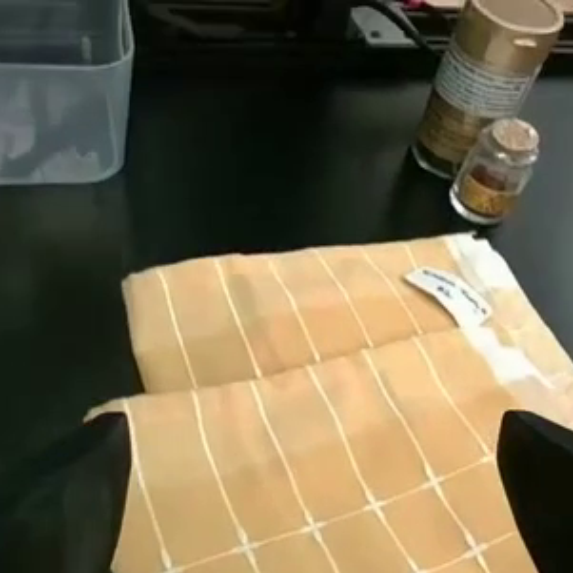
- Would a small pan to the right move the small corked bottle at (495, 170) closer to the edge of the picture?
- No.
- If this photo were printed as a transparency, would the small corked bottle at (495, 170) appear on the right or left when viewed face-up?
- Right.
